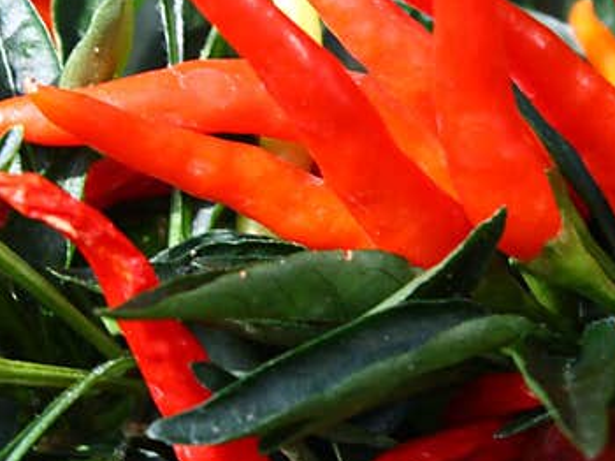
Q: How far does the camera sit from the green leaf located at [347, 372]? No need to be exact.
A: Approximately 27 cm.
Q: i need the depth for the green stem located at [44, 292]
No need to be exact.
A: Approximately 29 cm.
Q: The red chili pepper located at [473, 39] — depth? No need to be exact.
A: Approximately 27 cm.
Q: depth of point [542, 234]
No need to be exact.
A: Approximately 28 cm.
